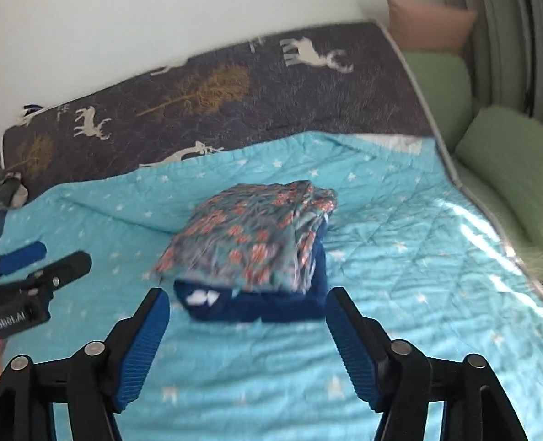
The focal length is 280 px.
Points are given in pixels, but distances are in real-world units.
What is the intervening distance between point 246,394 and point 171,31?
1315 millimetres

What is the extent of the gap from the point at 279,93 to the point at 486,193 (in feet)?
2.597

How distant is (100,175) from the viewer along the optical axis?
3.226ft

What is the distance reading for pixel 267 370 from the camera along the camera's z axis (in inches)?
13.00

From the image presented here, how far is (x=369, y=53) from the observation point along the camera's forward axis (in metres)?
0.919

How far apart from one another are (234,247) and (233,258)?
16mm

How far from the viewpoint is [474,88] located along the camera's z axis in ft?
3.035

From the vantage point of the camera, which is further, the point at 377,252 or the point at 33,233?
the point at 33,233

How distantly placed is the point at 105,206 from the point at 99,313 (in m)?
0.499

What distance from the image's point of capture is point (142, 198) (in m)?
0.816

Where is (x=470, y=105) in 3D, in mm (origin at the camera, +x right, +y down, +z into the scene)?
(891, -497, 947)

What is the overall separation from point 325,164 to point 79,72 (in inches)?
48.89

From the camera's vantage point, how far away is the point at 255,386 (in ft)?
1.023

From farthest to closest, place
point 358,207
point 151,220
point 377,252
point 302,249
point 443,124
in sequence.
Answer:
point 443,124
point 151,220
point 358,207
point 377,252
point 302,249

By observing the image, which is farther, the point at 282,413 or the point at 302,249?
the point at 302,249

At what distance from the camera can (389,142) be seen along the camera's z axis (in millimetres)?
811

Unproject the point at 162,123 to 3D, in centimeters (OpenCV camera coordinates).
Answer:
(-41.3, -37.4, 98.5)

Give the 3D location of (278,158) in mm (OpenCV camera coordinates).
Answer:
(22, -183, 832)

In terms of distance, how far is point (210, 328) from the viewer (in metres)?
0.398

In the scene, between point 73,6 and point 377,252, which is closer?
point 377,252

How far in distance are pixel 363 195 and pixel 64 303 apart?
2.585 feet

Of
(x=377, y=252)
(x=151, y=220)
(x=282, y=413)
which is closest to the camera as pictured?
(x=282, y=413)

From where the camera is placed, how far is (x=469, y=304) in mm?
379
